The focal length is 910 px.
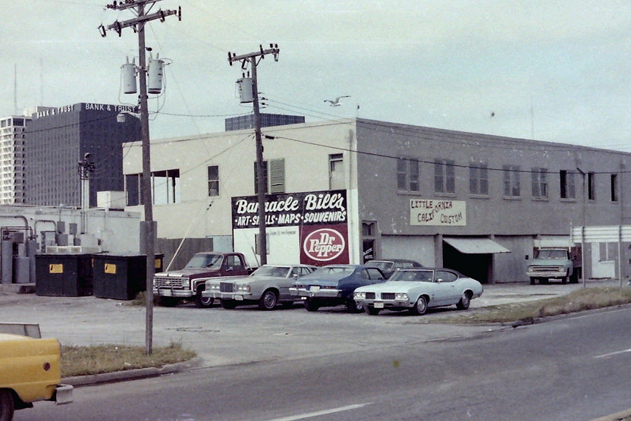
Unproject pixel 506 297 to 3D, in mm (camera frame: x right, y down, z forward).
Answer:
(7714, 3514, 36595)

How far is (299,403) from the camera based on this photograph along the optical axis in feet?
39.1

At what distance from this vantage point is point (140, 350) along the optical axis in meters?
17.6

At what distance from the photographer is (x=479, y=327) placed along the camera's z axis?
77.8ft

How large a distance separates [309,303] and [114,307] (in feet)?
27.1

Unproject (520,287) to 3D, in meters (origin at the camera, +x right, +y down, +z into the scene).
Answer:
(10.17, 3.84, 45.03)

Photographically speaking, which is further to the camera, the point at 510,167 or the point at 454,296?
the point at 510,167

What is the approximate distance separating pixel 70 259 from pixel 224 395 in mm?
28638

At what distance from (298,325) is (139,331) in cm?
429

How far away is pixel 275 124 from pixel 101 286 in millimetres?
32155

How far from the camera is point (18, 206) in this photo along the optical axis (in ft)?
153

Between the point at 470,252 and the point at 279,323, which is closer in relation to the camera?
the point at 279,323

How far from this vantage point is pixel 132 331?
24.0 meters

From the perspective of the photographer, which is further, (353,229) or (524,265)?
(524,265)

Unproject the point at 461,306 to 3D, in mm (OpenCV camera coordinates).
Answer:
(4730, 3096, 29470)

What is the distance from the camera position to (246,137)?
46.4 meters

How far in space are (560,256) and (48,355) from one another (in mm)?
41285

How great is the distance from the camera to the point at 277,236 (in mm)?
45042

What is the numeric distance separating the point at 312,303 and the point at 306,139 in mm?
15489

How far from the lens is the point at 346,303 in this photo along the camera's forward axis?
96.1 feet

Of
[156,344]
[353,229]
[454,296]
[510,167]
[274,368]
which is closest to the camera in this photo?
[274,368]

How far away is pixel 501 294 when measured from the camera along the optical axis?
3884cm

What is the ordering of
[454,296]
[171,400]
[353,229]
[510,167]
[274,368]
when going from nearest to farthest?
[171,400] < [274,368] < [454,296] < [353,229] < [510,167]
